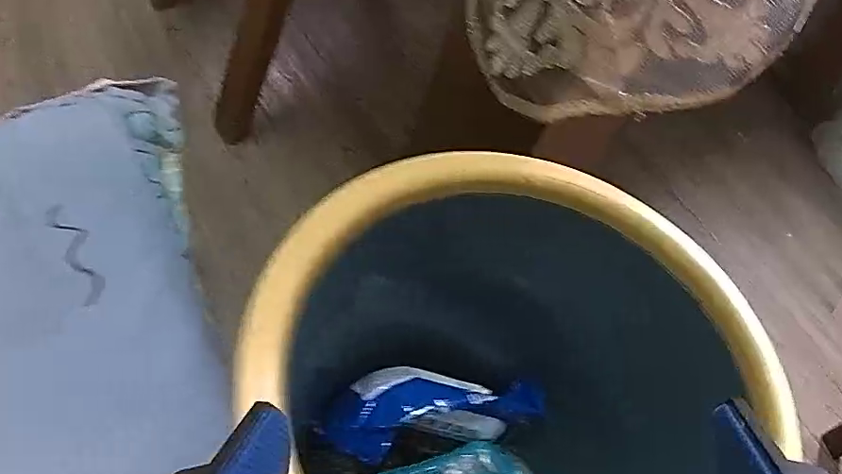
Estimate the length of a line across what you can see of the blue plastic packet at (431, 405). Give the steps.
Real size ≈ 15.2 cm
Endpoints: (319, 429), (537, 384)
Apparent size = √((537 − 319)² + (429 − 384)²) = 223 px
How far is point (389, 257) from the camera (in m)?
0.281
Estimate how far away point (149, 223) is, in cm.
23.1
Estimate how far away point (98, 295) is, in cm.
19.8
